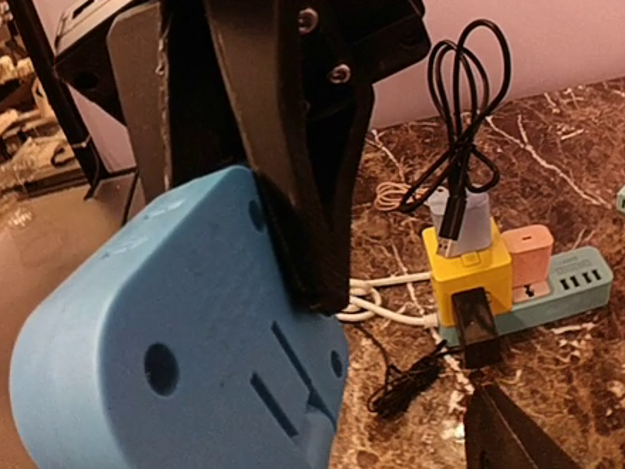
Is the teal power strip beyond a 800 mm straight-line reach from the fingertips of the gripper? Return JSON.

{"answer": false}

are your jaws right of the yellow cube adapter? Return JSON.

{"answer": false}

